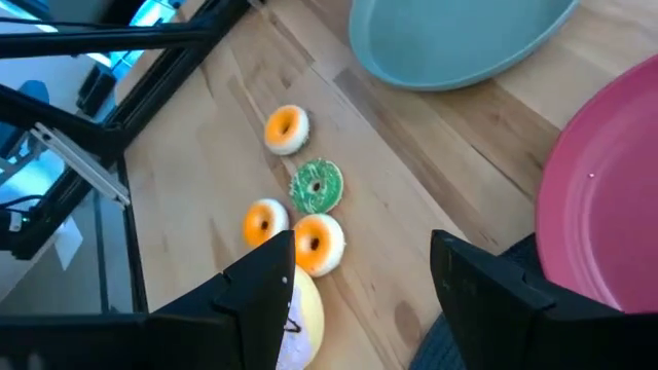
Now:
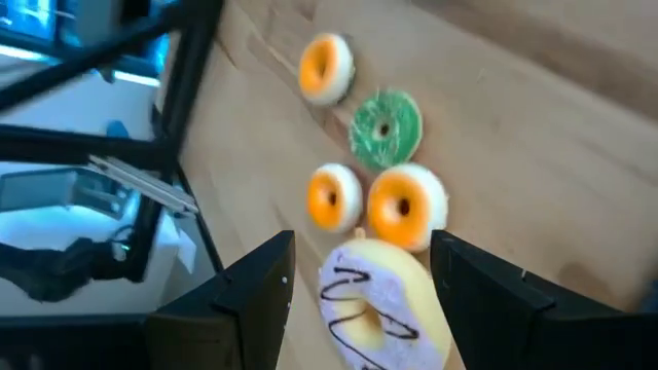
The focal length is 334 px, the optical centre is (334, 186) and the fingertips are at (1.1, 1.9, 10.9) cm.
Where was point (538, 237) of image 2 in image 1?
[389, 281]
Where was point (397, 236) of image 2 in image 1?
[305, 263]
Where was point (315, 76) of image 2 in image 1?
[278, 131]
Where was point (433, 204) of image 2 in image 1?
[335, 246]
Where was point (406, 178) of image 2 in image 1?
[322, 224]
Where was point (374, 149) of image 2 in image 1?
[306, 198]
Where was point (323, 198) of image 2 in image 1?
[257, 223]
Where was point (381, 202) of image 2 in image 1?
[300, 237]
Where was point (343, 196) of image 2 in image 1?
[274, 225]
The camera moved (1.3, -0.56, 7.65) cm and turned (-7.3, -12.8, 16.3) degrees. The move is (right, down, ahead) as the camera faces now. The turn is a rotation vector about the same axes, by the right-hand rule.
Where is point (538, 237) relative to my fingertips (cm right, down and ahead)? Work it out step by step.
In image 1: (389, 281)
Lens distortion: small
Corrected for the turn = (389, 281) rotated by (7.3, 12.8, -16.3) degrees = (487, 211)
Parallax in x = 487 - 538 = -51 px
Pixels from centre = 487 - 334 = 153 px
Depth = (focal length · move right - pixels from centre · move ahead) / parallax = (334 · 1.3 - 153 · 7.65) / (-51) = (434.2 - 1170.45) / (-51) = -736.25 / (-51) = 14.4 cm
Right of the camera = (x - centre x) · depth / focal length = (538 - 334) · 14.4 / 334 = 8.8 cm
Down from the camera = (y - centre y) · depth / focal length = (237 - 186) · 14.4 / 334 = 2.2 cm
From the fingertips = (right, down, depth) - fingertips = (8.8, 2.2, 14.4) - (1.1, 1.9, 10.9) = (7.7, 0.3, 3.5) cm
Between the fingers? no
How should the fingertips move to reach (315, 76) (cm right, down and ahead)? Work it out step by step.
In image 1: (278, 131)
Lens distortion: small
Corrected for the turn = (278, 131) rotated by (7.3, 12.8, -16.3) degrees = (332, 96)
Parallax in y = 96 - 76 = 20 px
Pixels from centre = 96 - 186 = -90 px
Depth = (focal length · move down - pixels from centre · move ahead) / parallax = (334 · (-0.56) - (-90) · 7.65) / 20 = (-187.04 - (-688.5)) / 20 = 501.46 / 20 = 25.1 cm
Right of the camera = (x - centre x) · depth / focal length = (315 - 334) · 25.1 / 334 = -1.4 cm
Down from the camera = (y - centre y) · depth / focal length = (76 - 186) · 25.1 / 334 = -8.3 cm
From the fingertips = (right, down, depth) - fingertips = (-1.4, -8.3, 25.1) - (1.1, 1.9, 10.9) = (-2.5, -10.2, 14.2) cm
Between the fingers? no
